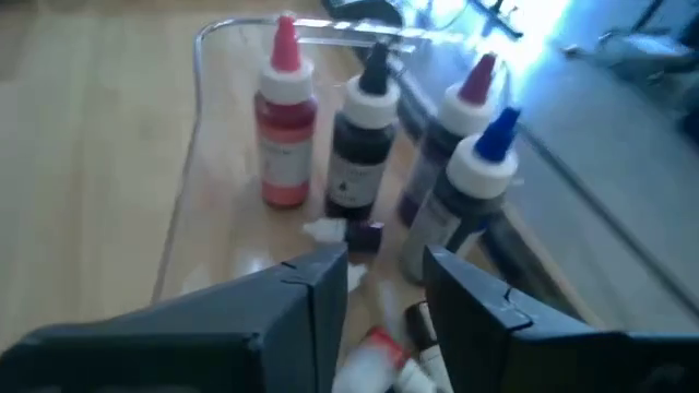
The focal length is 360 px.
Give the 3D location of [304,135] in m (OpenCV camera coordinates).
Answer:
(-0.029, -0.034, 0.194)

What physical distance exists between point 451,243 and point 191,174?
0.601 ft

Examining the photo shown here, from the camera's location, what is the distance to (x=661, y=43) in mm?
2481

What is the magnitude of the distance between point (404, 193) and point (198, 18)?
0.33 m

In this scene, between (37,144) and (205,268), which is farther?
(37,144)

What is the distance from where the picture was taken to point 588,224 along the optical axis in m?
1.45

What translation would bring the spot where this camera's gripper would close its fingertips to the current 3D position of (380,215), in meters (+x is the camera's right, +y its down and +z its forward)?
(0.006, -0.006, 0.140)

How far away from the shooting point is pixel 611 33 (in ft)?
8.70

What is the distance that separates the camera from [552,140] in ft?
5.87

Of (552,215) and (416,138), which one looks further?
(552,215)

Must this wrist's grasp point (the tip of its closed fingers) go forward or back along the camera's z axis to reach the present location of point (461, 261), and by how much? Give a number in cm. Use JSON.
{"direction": "back", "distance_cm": 1.8}

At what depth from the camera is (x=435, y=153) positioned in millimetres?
187

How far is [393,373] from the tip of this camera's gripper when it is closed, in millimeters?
94

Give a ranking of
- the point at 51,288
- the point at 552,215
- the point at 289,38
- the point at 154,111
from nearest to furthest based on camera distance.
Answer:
the point at 289,38 < the point at 51,288 < the point at 154,111 < the point at 552,215

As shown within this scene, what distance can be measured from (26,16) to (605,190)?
193.5 centimetres

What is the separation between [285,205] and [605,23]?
3648mm

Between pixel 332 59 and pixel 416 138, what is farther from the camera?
pixel 332 59

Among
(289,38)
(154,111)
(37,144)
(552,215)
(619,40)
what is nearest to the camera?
(289,38)

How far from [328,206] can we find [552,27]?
328.4 centimetres

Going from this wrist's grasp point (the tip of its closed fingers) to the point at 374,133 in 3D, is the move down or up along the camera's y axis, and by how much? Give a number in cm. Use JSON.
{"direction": "up", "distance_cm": 5.1}

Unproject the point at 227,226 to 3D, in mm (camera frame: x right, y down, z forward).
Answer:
(-82, 18, 225)

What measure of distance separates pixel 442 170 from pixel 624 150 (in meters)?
2.17

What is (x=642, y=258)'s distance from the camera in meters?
1.38

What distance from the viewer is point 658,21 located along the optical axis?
2662 millimetres

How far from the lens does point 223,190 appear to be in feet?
0.80

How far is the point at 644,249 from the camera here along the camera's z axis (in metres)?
1.41

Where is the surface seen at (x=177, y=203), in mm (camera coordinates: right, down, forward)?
(-118, 4, 231)
